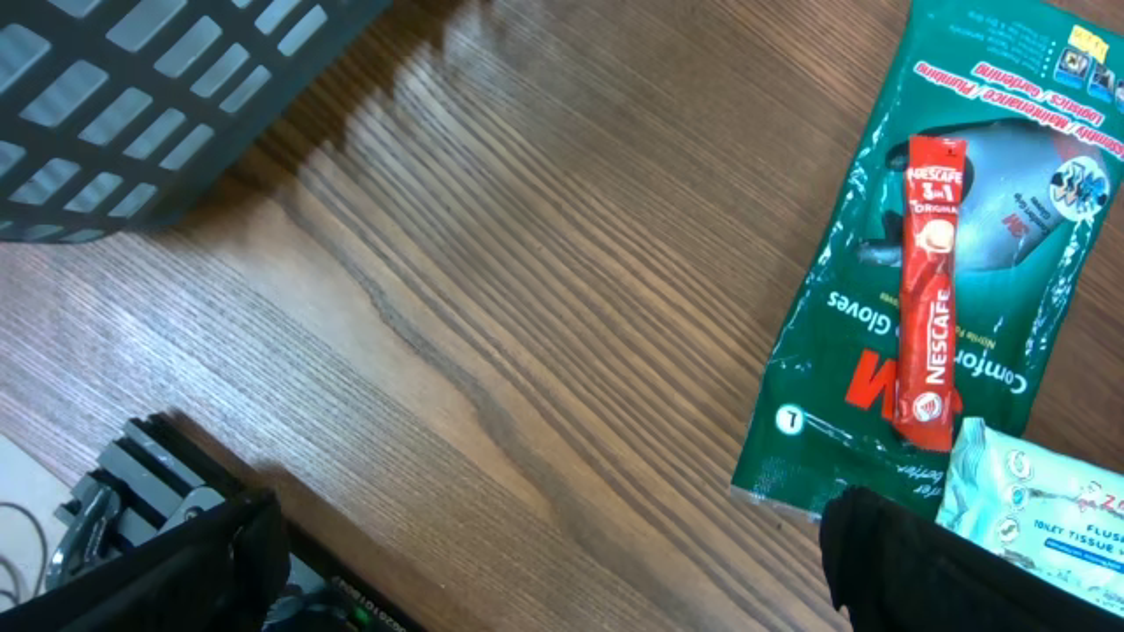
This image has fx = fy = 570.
<question>Which vertical direction in the image is the packet at x=1005, y=79 from the pale tissue pack at x=1031, y=502? Answer up or down.</question>
<answer>up</answer>
<question>I need the image direction: is the pale tissue pack at x=1031, y=502 up or down from the red coffee stick at x=935, y=176 in this shot?</question>
<answer>down</answer>
<question>At a 50 millimeters opening, is the red coffee stick at x=935, y=176 too wide for the gripper fingers?</question>
<answer>no</answer>
